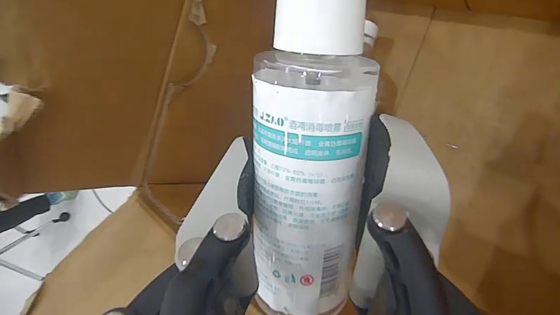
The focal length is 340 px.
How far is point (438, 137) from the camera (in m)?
0.283
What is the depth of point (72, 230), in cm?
212.2
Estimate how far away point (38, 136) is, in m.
0.194
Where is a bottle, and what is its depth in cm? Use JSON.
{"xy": [317, 85], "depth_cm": 8.5}
